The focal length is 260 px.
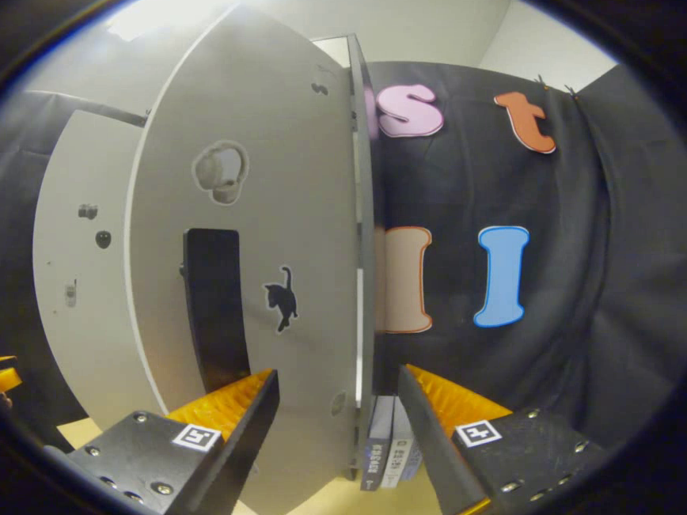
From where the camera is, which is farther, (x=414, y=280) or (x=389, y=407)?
(x=414, y=280)

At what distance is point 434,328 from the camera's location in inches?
26.07

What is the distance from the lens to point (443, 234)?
63.9 centimetres

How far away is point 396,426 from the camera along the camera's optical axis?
1.188 feet

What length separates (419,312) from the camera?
0.668 meters

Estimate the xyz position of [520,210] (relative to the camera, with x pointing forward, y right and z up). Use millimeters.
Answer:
(585, 503, 155)

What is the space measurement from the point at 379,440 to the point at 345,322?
26.9 centimetres

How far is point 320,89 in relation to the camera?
242 mm

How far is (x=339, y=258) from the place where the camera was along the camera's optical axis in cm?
28.8

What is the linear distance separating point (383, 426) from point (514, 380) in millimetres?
579

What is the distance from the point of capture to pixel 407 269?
2.185 ft

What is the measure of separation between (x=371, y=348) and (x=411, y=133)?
63.9 centimetres

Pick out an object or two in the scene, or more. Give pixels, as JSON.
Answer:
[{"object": "long black vertical handle", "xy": [214, 308]}, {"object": "small black cat sticker", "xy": [281, 296]}]

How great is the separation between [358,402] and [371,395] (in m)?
0.027

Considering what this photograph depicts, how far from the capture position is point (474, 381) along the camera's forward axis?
64.4cm

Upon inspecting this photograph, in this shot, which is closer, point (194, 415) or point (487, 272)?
point (194, 415)

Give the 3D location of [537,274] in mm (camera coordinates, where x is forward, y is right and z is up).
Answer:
(586, 569, -51)

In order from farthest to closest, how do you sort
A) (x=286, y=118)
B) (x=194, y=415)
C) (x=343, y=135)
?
(x=343, y=135)
(x=286, y=118)
(x=194, y=415)
